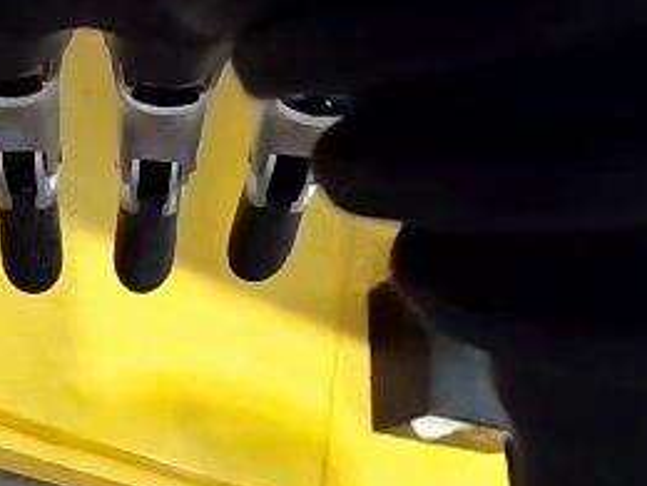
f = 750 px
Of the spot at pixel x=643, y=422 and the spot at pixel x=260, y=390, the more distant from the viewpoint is the spot at pixel x=260, y=390.
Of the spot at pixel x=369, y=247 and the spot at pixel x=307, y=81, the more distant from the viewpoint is the spot at pixel x=369, y=247.
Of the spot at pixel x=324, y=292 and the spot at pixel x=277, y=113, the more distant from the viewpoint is the spot at pixel x=324, y=292.
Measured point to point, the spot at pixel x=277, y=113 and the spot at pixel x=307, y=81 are 64 mm apart.
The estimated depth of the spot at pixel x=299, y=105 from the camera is 103 mm.
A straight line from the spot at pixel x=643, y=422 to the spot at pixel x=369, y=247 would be 478 mm long.
